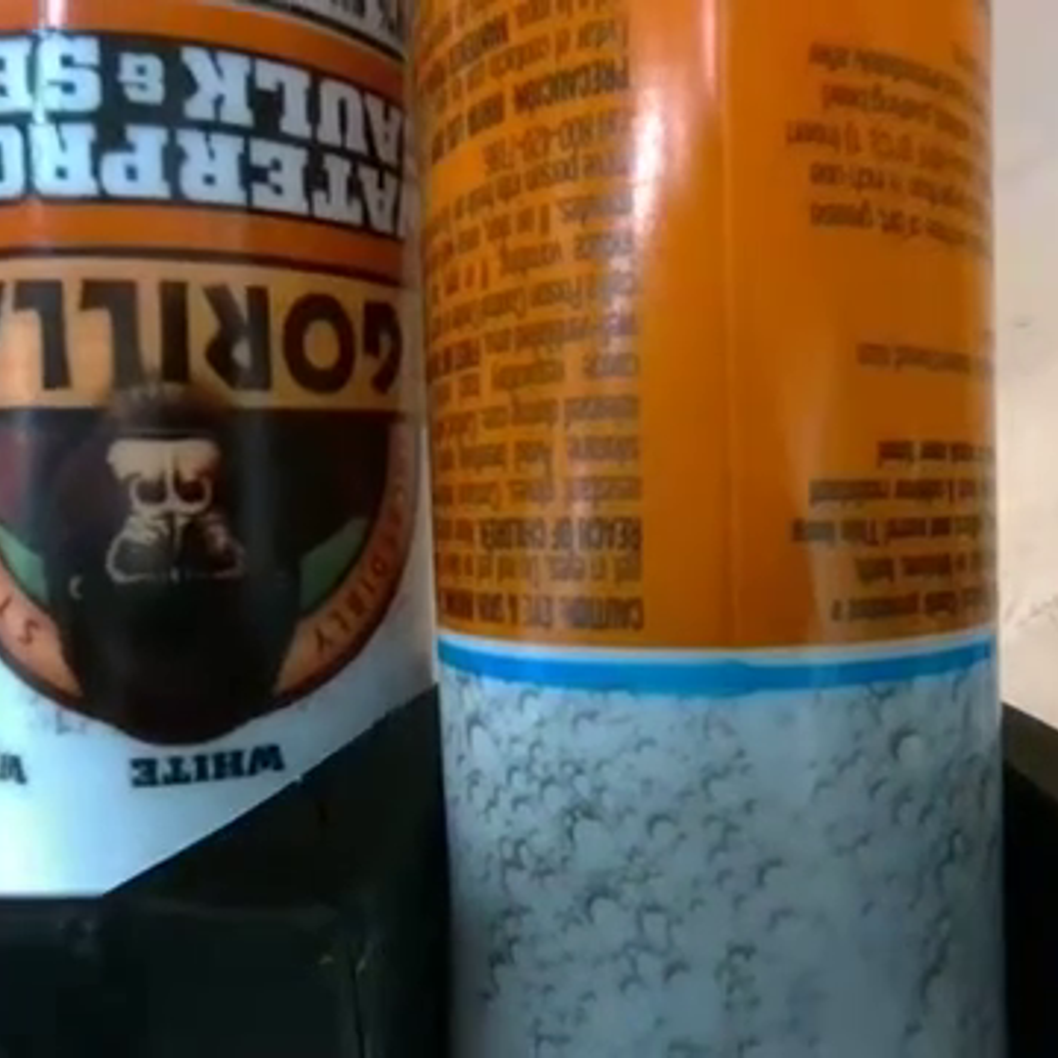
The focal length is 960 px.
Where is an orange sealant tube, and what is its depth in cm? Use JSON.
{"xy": [706, 442], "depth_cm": 6.7}
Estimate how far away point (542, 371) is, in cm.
7.1
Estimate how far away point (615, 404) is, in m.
0.069
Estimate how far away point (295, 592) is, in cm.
10.5
